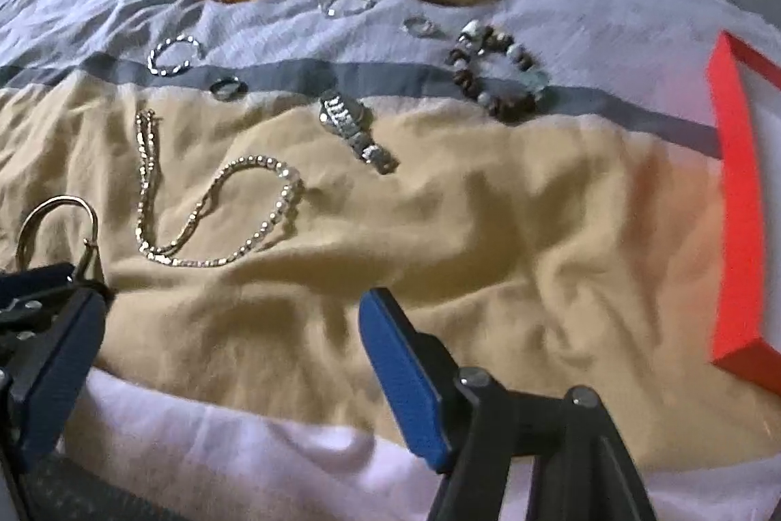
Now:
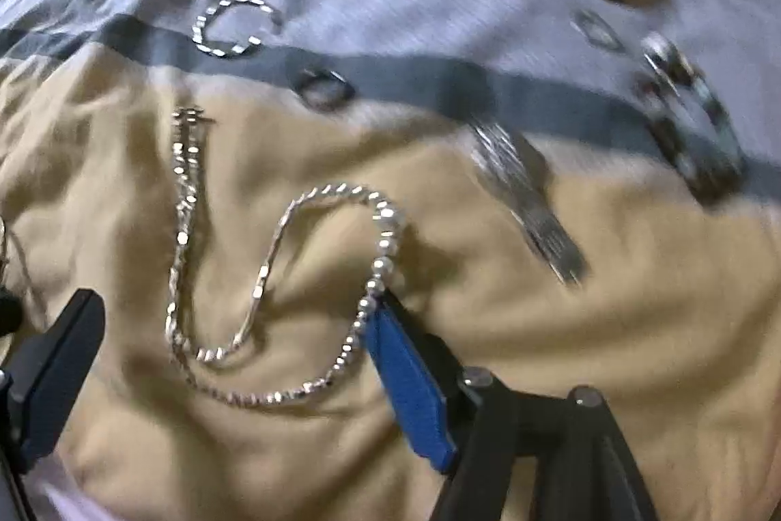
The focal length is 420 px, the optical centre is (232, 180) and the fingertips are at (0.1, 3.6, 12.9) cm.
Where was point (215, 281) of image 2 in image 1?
[163, 203]
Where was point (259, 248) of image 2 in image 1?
[189, 181]
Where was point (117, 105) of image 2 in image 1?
[98, 107]
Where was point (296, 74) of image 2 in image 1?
[211, 82]
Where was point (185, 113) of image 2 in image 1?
[144, 115]
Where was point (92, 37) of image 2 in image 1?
[76, 68]
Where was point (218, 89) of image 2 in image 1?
[163, 94]
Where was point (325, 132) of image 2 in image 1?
[227, 112]
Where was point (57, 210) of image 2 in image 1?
[59, 177]
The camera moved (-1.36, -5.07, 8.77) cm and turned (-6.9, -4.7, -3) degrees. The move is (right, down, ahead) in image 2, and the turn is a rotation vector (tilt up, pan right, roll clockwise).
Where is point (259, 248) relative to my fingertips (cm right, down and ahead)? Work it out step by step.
Match in image 1: (189, 181)
Lens distortion: small
Corrected for the turn = (189, 181) rotated by (6.9, 4.7, 3) degrees = (225, 129)
Disparity in y = 129 − 248 = -119 px
Pixels from centre = 129 − 180 = -51 px
Depth = (focal length × move down − pixels from centre × move ahead) / disparity = (420 × (-5.07) − (-51) × 8.77) / (-119) = (-2129.4 − (-447.27)) / (-119) = -1682.13 / (-119) = 14.1 cm
Right of the camera = (x − centre x) × depth / focal length = (259 − 232) × 14.1 / 420 = 0.9 cm
Down from the camera = (y − centre y) × depth / focal length = (248 − 180) × 14.1 / 420 = 2.3 cm
From the fingertips = (right, down, depth) − fingertips = (0.9, 2.3, 14.1) − (0.1, 3.6, 12.9) = (0.8, -1.3, 1.2) cm
Would closing now pinch that exact spot? maybe
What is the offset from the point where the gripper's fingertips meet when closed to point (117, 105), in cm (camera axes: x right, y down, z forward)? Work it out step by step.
Match in image 1: (98, 107)
Lens distortion: small
Corrected for the turn = (98, 107) rotated by (6.9, 4.7, 3) degrees = (137, 50)
Disparity in y = 50 − 105 = -55 px
Pixels from centre = 50 − 180 = -130 px
Depth = (focal length × move down − pixels from centre × move ahead) / disparity = (420 × (-5.07) − (-130) × 8.77) / (-55) = (-2129.4 − (-1140.1)) / (-55) = -989.3 / (-55) = 18.0 cm
Right of the camera ≈ -5.1 cm
Down from the camera ≈ -3.3 cm
From the fingertips = (right, down, depth) − fingertips = (-5.1, -3.3, 18.0) − (0.1, 3.6, 12.9) = (-5.2, -6.9, 5.1) cm
Would closing now pinch that exact spot? no
